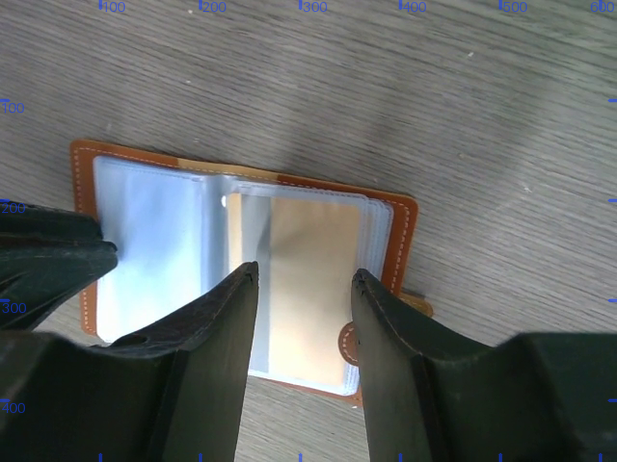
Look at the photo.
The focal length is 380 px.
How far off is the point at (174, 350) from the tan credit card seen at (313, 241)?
Close to 3.8 in.
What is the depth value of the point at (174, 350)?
Its depth is about 2.6 in.
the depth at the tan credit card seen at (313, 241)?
6.2 in from the camera.
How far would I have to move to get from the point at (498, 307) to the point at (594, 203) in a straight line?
Close to 2.1 in.
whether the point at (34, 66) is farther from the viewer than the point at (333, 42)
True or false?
True.
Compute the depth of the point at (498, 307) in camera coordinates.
It's roughly 6.1 in from the lens.
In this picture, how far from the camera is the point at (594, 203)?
Around 5.3 in.
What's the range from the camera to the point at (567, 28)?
4.8 in.
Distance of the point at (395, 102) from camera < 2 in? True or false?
False.
